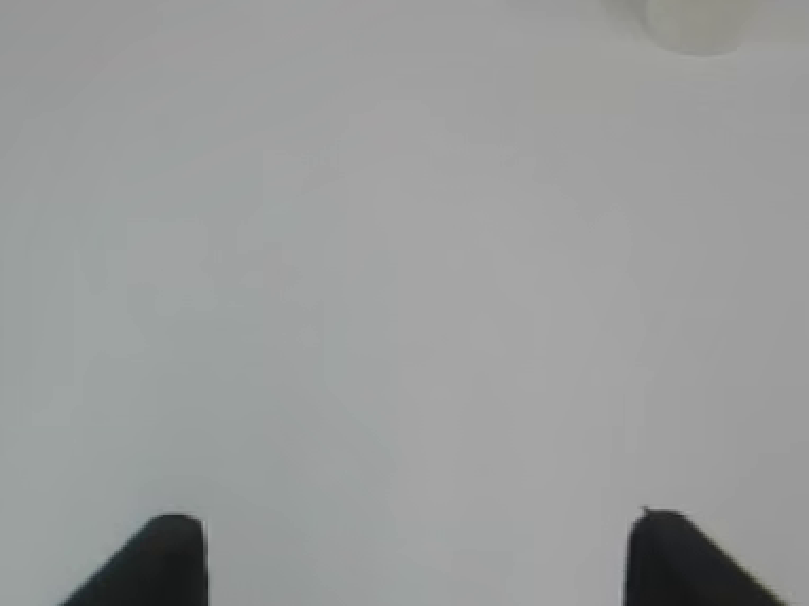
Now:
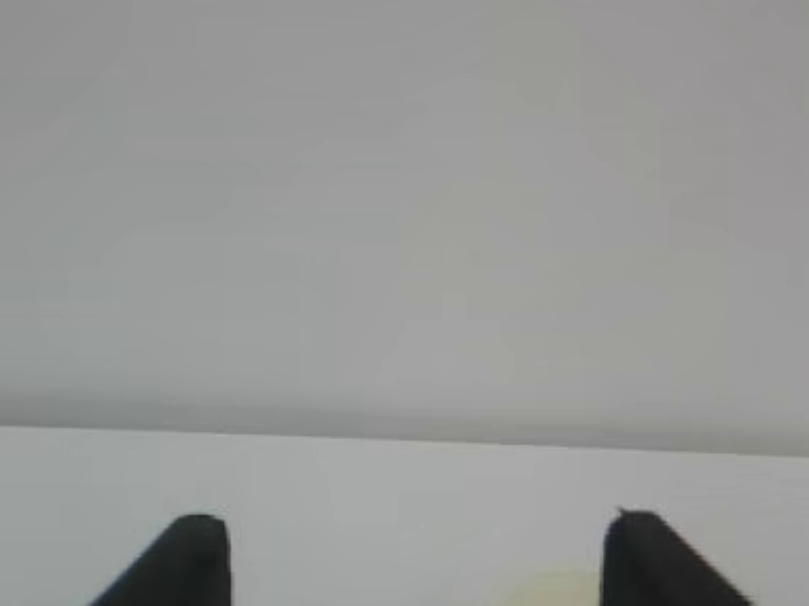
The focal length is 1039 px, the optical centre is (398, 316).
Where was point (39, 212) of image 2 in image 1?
out of view
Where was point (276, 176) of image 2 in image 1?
out of view
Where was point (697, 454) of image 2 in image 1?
out of view
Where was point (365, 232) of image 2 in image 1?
out of view
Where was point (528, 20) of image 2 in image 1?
out of view
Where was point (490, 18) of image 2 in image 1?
out of view
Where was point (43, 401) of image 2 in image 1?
out of view
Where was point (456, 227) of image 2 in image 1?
out of view
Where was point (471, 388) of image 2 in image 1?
out of view
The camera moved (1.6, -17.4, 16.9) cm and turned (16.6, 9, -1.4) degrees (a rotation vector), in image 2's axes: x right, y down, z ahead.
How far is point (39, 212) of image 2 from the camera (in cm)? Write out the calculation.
Match in image 1: out of view, so can't triangulate
Depth by eye ≈ 50.0 cm
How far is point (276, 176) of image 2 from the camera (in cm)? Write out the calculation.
Match in image 1: out of view, so can't triangulate
Depth by eye ≈ 49.7 cm
